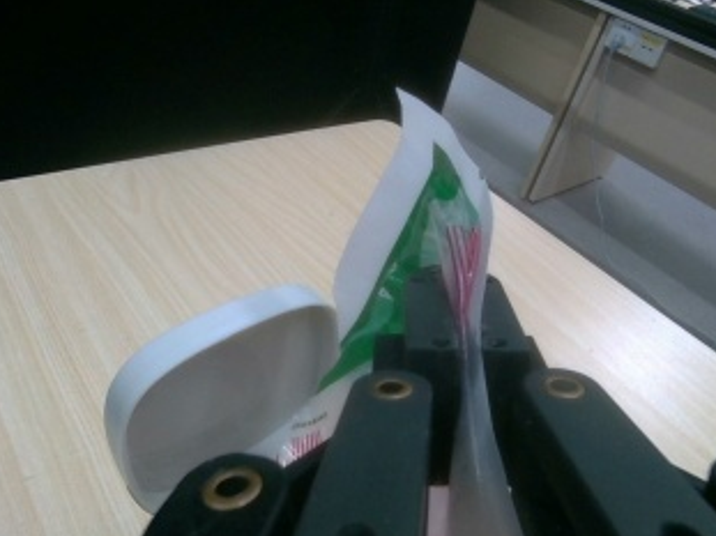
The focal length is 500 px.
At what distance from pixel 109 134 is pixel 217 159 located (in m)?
0.49

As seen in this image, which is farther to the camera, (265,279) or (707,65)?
(707,65)

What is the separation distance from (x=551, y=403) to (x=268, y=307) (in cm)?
9.2

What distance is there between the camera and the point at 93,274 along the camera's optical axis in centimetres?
38.0

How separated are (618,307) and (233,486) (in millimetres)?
482

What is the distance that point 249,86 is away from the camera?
1.02 m

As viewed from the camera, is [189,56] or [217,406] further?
[189,56]

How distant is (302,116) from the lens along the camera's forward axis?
3.802ft

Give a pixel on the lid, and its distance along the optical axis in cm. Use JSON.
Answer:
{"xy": [212, 394], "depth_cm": 14.6}

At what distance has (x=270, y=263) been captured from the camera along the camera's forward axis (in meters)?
0.42

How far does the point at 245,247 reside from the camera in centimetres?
43.1

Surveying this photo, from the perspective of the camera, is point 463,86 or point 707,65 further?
point 463,86

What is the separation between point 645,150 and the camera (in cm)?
152.3

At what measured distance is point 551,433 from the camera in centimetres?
5.9

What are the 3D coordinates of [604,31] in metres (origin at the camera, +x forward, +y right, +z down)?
(1.435, 0.736, -0.709)

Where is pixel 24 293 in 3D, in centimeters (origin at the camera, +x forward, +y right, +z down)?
(35.9, -22.6, 1.7)

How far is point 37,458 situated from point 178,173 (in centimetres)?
28.6

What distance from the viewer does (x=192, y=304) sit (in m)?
0.38
